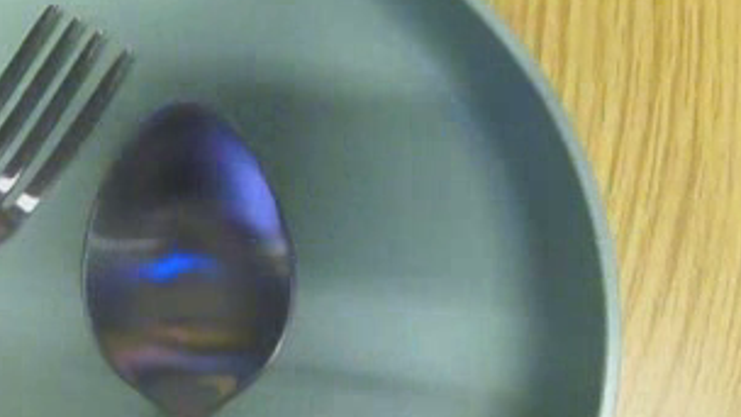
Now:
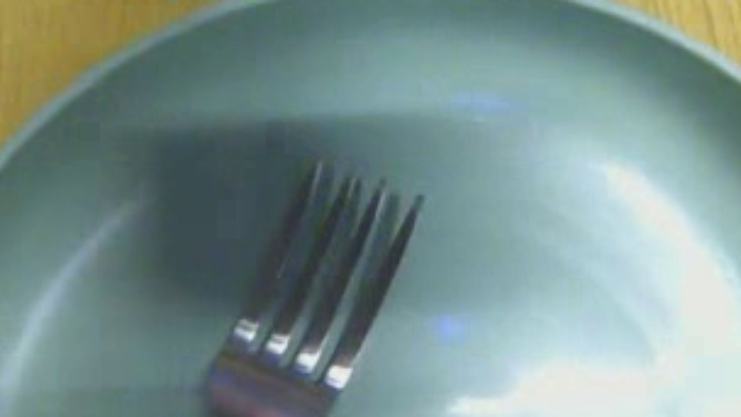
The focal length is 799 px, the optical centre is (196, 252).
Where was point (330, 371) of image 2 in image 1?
[20, 198]
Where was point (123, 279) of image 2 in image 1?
out of view
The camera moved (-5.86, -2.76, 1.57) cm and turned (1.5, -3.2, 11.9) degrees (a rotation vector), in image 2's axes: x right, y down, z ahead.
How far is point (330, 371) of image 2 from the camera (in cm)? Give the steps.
Match in image 1: (20, 198)
Lens distortion: too large to triangulate
Depth by eye ≈ 15.2 cm
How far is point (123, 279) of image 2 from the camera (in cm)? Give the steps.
Match in image 1: out of view, so can't triangulate
Depth by eye ≈ 16.2 cm
